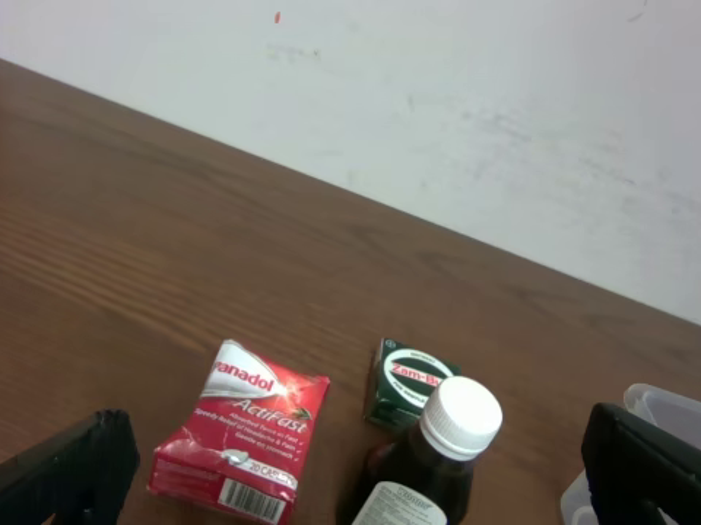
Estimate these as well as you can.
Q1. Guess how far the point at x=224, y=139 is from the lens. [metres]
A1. 0.630 m

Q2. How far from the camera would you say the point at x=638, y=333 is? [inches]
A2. 22.1 in

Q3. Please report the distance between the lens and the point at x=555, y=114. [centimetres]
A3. 54.8 cm

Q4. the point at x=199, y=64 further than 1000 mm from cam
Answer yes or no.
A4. No

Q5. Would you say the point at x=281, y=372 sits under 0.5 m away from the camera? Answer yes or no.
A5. Yes

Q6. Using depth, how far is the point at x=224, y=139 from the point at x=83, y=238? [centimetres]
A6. 29.2 cm

